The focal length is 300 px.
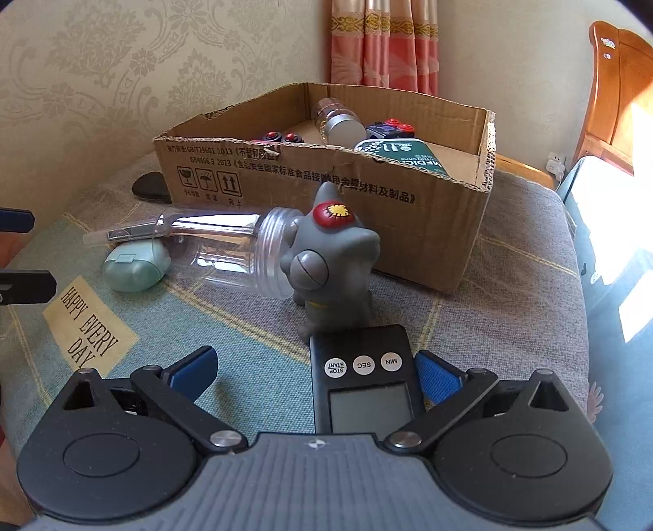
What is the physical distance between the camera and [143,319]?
0.602 feet

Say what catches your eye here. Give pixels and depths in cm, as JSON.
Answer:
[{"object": "black timer", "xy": [361, 380], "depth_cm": 12.6}]

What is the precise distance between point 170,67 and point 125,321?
1.417 feet

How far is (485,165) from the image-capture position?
150 millimetres

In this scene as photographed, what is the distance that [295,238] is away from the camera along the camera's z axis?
0.471 feet

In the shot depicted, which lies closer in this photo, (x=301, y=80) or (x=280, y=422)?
(x=280, y=422)

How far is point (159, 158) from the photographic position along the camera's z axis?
0.22 m

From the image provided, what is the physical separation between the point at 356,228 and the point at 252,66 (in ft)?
1.99

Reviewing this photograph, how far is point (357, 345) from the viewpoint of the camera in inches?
5.42

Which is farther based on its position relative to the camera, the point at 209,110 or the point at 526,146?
the point at 526,146

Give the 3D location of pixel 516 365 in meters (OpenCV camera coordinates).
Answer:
(0.119, 0.050, 0.146)

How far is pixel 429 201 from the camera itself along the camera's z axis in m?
0.14

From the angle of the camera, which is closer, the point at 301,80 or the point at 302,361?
the point at 302,361

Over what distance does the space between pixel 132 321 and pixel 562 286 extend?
1.068ft

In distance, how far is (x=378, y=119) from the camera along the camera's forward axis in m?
0.35

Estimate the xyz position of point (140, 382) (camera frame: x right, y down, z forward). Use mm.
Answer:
(-51, 30, 74)

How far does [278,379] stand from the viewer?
0.15m

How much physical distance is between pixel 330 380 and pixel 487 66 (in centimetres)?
141.2
